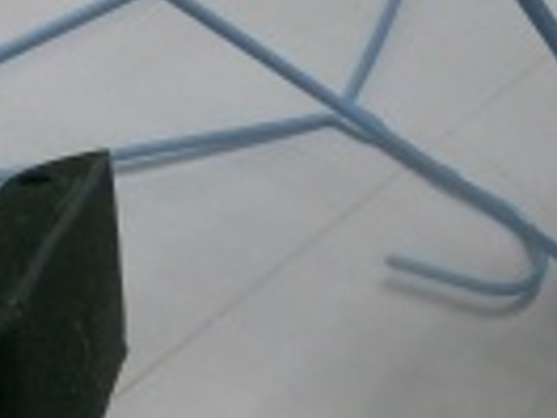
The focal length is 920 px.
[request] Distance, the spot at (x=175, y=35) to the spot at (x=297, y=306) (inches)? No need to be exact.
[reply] 5
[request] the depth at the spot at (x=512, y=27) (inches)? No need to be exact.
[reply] 17
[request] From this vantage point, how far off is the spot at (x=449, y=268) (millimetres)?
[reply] 316
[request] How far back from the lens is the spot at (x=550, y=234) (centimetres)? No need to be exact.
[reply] 34
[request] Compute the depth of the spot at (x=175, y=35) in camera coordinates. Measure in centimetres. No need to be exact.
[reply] 37
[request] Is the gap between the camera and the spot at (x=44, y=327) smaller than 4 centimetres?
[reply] no
